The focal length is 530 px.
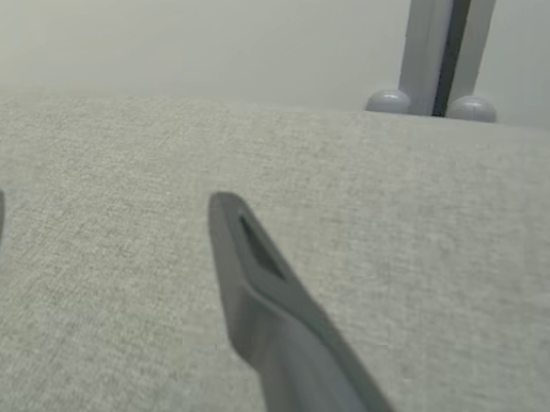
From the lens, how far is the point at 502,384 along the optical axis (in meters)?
0.15

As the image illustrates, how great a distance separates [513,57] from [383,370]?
1.508 feet

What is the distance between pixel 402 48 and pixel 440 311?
16.86 inches

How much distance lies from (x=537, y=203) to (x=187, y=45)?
1.482 feet

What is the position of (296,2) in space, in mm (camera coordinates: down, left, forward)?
(-203, -21, 541)

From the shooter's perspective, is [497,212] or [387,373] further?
[497,212]

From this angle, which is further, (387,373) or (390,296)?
(390,296)

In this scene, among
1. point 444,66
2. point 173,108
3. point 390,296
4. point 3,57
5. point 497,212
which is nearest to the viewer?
point 390,296

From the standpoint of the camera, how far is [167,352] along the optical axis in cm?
14.8

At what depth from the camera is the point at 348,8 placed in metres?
0.54

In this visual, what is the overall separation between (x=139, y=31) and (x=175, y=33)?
0.05 meters

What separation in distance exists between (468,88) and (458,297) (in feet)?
1.41

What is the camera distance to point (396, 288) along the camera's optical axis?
17.7 centimetres

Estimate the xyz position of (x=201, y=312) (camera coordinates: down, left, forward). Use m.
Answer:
(0.032, 0.022, 0.162)

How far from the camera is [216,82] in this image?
609 millimetres

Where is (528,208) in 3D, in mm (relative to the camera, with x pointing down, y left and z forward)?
(0, -86, 218)

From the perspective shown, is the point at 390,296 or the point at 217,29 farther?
the point at 217,29

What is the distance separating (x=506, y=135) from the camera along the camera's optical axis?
27.2 cm

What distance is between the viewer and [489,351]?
0.16 meters

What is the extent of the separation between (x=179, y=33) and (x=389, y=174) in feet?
1.38

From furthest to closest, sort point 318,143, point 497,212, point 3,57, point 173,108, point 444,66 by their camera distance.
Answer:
point 3,57
point 444,66
point 173,108
point 318,143
point 497,212

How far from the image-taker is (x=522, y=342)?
16.4 centimetres

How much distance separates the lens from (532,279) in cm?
18.5
